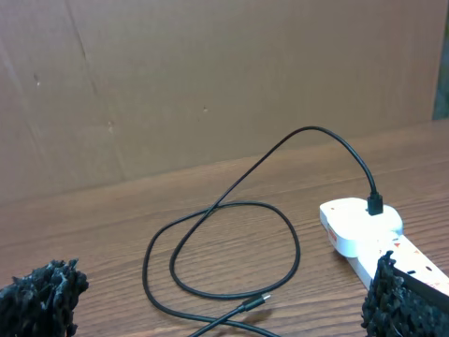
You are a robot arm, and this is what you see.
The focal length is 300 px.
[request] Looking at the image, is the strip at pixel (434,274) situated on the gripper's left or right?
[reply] right
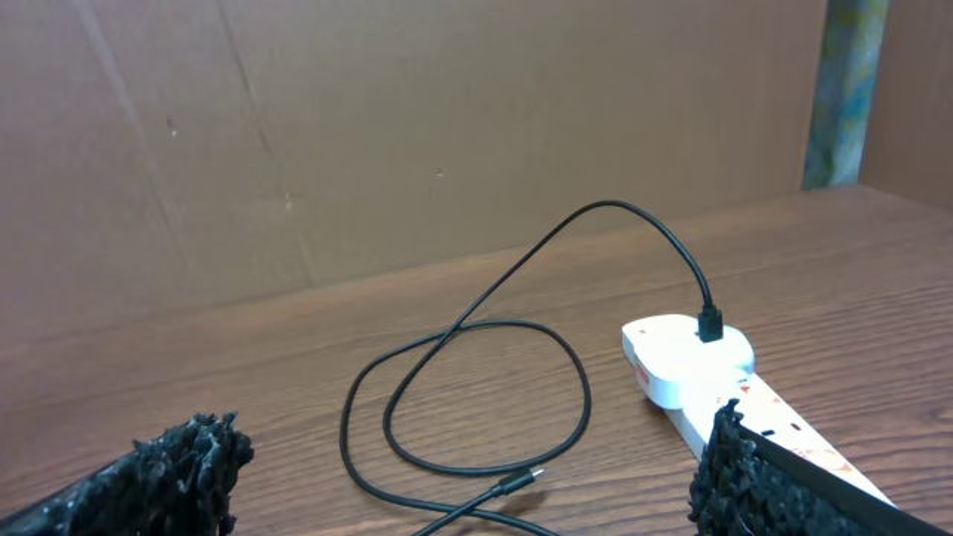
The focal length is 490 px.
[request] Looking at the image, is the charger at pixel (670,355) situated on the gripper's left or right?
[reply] right
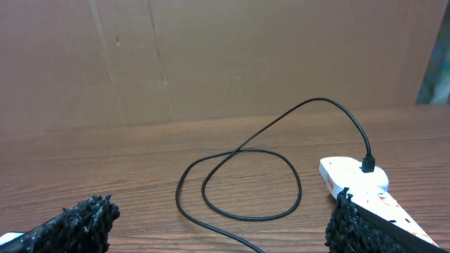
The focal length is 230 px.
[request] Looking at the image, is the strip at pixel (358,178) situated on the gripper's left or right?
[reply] right
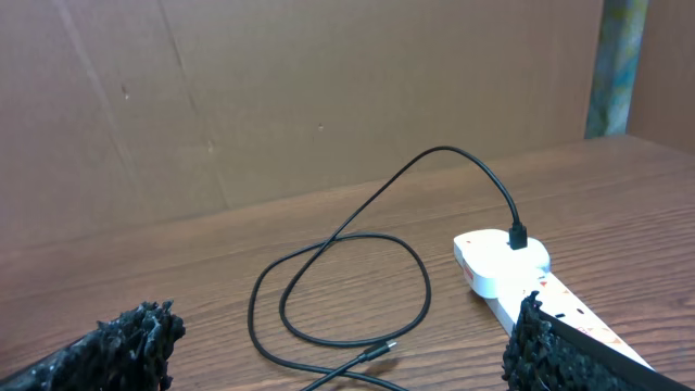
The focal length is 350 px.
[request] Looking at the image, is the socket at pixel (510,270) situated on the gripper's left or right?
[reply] right
